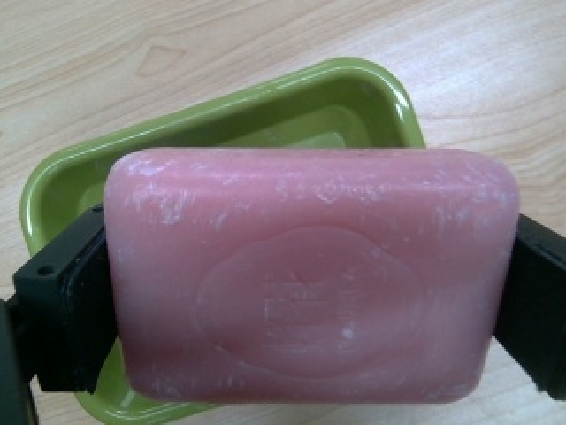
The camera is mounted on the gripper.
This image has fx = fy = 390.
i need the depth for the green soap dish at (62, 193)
I'd estimate 12.6 centimetres.
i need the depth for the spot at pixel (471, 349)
I'd estimate 7.9 centimetres.
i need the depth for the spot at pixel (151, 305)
I'd estimate 7.2 centimetres.
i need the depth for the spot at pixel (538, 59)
I'd estimate 15.4 centimetres.
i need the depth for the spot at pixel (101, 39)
I'd estimate 15.2 centimetres.
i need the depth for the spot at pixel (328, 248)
I'd estimate 6.9 centimetres.
